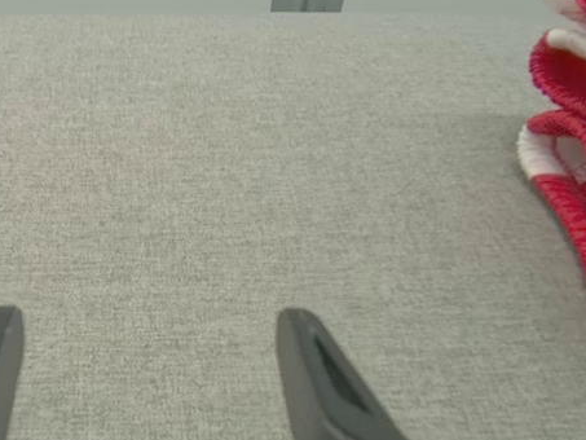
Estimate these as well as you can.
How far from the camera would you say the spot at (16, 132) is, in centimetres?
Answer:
around 23.5 cm
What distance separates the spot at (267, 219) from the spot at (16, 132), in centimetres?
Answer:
around 10.5 cm
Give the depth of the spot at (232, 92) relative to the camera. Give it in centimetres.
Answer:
around 28.2 cm
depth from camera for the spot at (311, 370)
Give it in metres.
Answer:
around 0.092 m
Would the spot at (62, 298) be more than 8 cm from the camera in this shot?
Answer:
yes
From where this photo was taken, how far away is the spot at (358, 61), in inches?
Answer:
around 12.8 in
